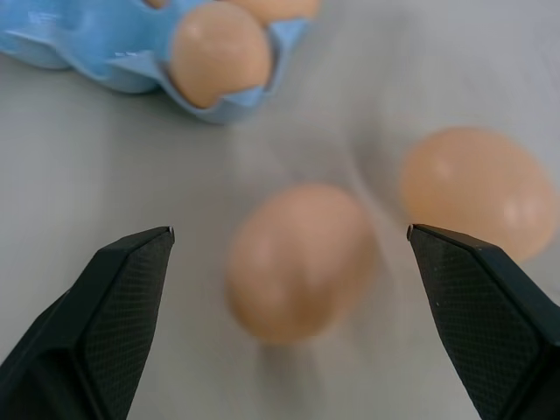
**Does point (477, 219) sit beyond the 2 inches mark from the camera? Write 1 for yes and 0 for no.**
1

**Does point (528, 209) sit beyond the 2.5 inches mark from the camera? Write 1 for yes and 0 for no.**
1

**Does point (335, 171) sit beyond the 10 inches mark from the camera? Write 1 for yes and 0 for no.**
0

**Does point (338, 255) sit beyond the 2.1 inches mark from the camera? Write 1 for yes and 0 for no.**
1

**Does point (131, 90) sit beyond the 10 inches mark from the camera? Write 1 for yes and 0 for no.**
0

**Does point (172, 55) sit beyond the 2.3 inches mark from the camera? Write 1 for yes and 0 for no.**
1

